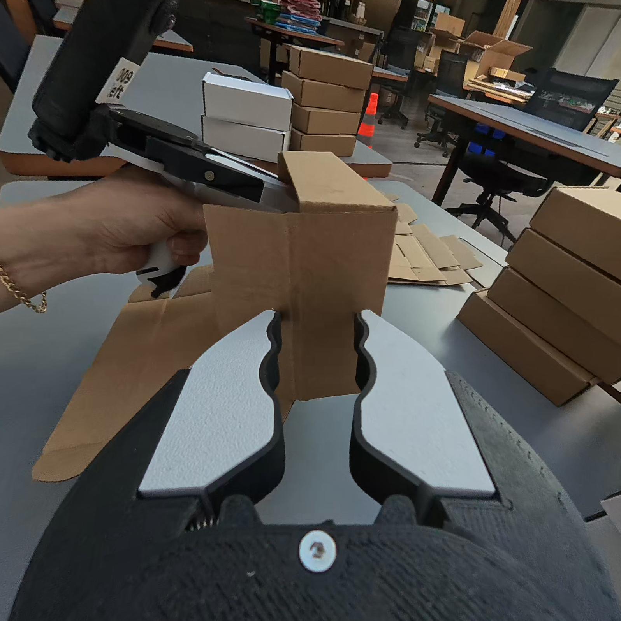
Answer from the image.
* **depth at pixel x=355, y=226:** 0.127 m.
* **further back: pixel x=125, y=263 or pixel x=377, y=209:** Pixel x=125, y=263.
* **pixel x=275, y=79 depth estimate:** 4.454 m.
* **camera-to-pixel x=121, y=169 distance:** 0.223 m.
* **pixel x=482, y=445 z-depth:** 0.068 m.
* **pixel x=31, y=459 depth estimate:** 0.206 m.
